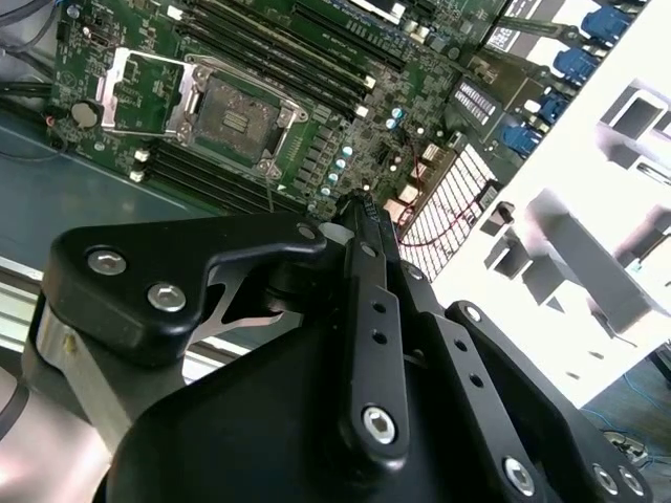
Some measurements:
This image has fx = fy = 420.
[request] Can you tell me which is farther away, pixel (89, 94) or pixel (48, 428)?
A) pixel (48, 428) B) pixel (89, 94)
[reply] A
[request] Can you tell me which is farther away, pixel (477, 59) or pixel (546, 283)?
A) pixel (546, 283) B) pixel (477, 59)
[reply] A
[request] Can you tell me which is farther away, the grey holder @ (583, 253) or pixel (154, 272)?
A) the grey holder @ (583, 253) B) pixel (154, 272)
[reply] A
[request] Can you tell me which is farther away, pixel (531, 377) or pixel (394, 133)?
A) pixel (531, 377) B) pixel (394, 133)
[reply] B
